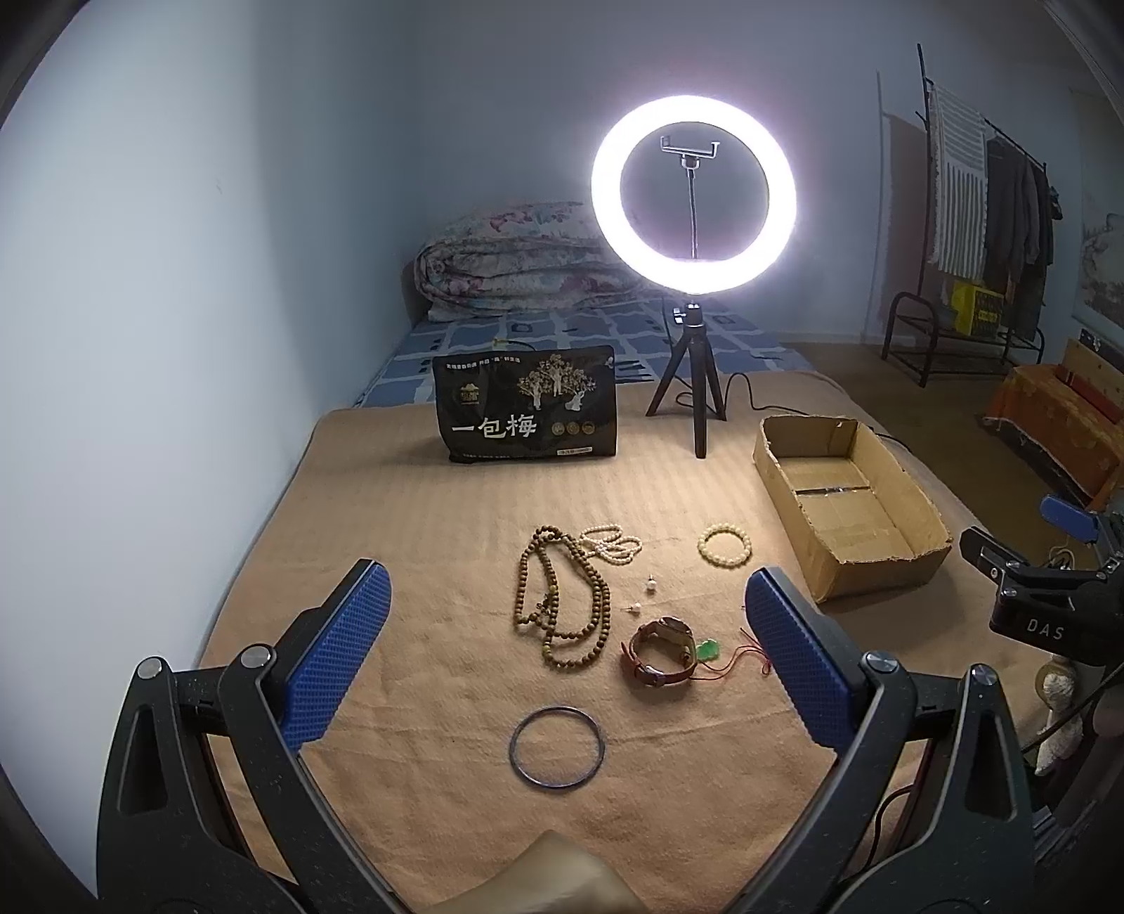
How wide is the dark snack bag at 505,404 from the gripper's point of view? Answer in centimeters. Something like 14.3 cm.
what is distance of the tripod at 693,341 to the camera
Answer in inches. About 22.2 in from the camera.
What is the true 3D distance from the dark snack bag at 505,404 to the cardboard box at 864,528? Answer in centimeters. Around 48.0 cm, point to point.
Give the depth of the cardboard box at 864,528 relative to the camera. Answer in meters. 0.413 m from the camera.
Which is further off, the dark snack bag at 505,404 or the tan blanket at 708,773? That would be the dark snack bag.
